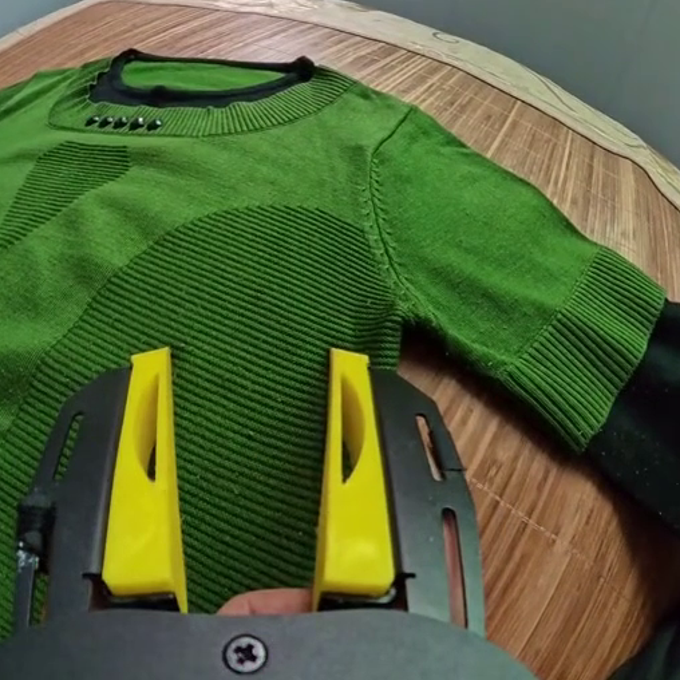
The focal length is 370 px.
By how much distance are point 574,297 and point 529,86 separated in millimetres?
417

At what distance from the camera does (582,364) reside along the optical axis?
0.22 meters

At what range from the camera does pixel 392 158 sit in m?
0.29

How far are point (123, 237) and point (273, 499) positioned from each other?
19.2 centimetres

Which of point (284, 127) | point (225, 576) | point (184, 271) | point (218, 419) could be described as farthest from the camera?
point (284, 127)

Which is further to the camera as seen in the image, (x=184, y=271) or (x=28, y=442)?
(x=184, y=271)

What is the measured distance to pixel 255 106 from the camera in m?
0.31

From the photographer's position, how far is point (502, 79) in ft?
1.48

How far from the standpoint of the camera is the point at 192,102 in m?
0.31

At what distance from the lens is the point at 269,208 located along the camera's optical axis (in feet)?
0.81

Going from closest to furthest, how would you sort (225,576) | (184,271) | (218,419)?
(225,576) < (218,419) < (184,271)

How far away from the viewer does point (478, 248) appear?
0.26 m

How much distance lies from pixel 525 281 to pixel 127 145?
332 millimetres

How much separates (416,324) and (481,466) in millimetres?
84

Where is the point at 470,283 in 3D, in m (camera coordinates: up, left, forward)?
(0.037, -0.085, 0.240)

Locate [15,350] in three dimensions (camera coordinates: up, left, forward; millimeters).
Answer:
(-2, 187, 164)

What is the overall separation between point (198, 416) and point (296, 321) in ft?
0.25

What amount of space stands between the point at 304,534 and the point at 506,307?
0.596 ft

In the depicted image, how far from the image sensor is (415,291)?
22.7cm

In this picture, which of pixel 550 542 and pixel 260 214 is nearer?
pixel 550 542

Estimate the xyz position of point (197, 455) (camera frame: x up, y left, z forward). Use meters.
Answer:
(-0.055, 0.067, 0.165)

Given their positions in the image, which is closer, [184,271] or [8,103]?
[184,271]

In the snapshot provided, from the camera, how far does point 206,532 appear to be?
5.84 inches
